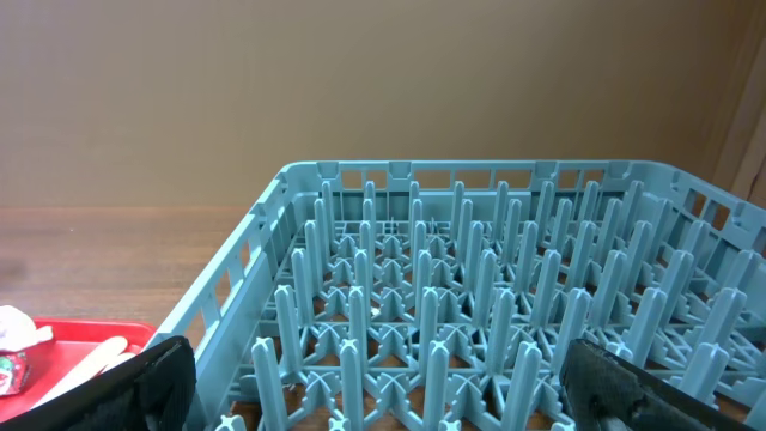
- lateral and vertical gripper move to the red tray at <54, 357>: 28.5 centimetres left and 18.2 centimetres down
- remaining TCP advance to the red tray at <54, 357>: 18.0 centimetres
